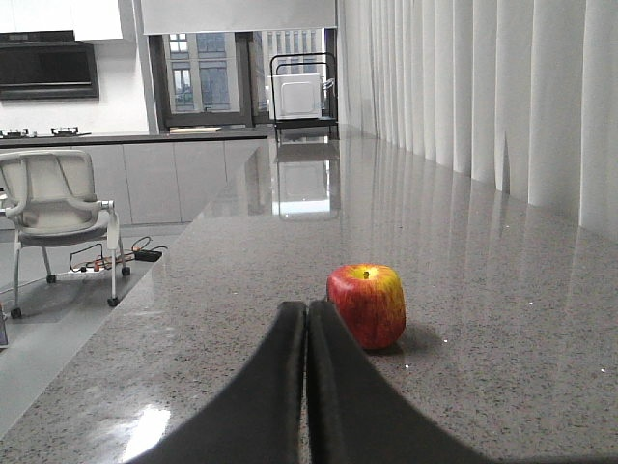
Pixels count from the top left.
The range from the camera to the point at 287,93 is 268.3cm.
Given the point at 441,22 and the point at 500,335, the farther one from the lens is the point at 441,22.
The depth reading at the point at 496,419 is 31.9cm.
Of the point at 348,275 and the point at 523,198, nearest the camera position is the point at 348,275.
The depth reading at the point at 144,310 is 51.8cm.
